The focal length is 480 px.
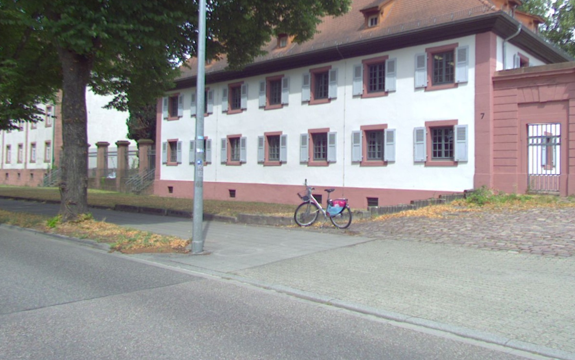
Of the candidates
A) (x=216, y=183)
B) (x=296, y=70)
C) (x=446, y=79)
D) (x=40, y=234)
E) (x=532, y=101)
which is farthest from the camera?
(x=216, y=183)

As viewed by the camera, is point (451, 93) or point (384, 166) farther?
point (384, 166)

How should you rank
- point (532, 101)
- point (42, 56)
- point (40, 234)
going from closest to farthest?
point (40, 234) < point (532, 101) < point (42, 56)

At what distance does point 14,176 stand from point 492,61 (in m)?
51.7

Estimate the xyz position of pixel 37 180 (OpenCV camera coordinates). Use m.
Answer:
(-24.22, -0.08, 48.70)

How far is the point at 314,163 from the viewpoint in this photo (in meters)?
23.2

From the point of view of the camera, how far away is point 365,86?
69.4 feet

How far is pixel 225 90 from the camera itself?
2810 cm

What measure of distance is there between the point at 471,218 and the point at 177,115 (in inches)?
913

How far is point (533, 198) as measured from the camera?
1572 centimetres

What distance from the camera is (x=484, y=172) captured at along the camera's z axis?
17292 mm

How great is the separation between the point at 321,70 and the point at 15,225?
572 inches

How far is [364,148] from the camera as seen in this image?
21177 mm

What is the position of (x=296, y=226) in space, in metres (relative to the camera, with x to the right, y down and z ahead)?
(0.25, 1.13, 12.04)

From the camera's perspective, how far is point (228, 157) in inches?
1100

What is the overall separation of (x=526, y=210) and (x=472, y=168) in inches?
180

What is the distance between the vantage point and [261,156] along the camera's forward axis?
2586 centimetres

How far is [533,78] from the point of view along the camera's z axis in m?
16.3

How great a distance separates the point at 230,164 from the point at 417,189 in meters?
12.1

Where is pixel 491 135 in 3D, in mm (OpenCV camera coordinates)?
(7453, -1553, 17129)

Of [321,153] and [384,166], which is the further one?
[321,153]

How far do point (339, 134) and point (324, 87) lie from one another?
2620 millimetres

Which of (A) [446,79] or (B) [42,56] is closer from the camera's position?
(B) [42,56]
